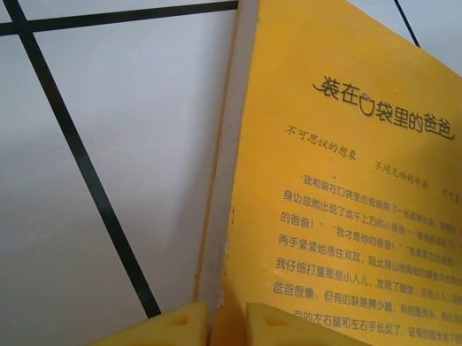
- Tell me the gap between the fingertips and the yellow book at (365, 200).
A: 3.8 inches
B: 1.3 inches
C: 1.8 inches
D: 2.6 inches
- D
